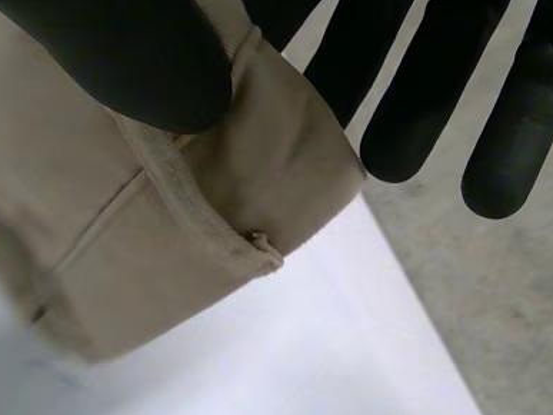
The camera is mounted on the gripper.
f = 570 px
* **the spot at pixel 457,316 depth from viewpoint:** 71.9 cm.
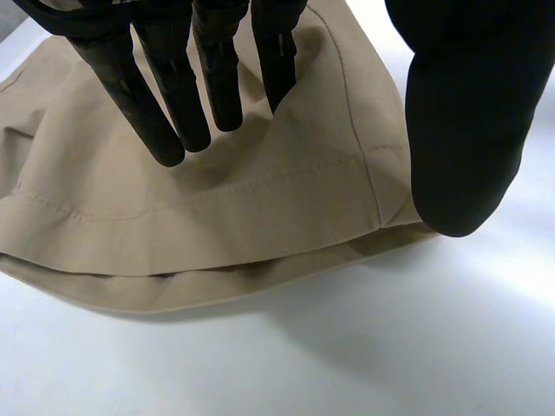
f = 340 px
* **the spot at pixel 507,341 depth from viewpoint:** 13.8 cm.
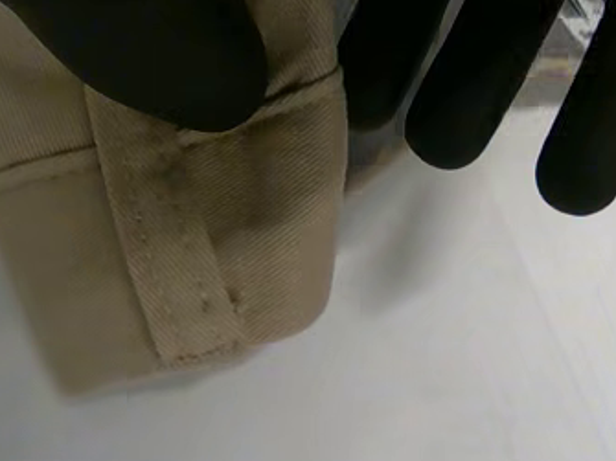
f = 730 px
* **the spot at pixel 440,179 depth from viewpoint:** 19.2 cm.
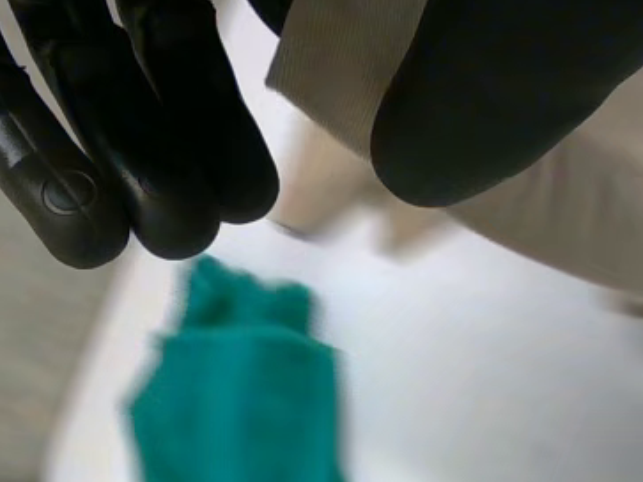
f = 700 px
* **the spot at pixel 121,296 depth from viewpoint:** 80.4 cm.
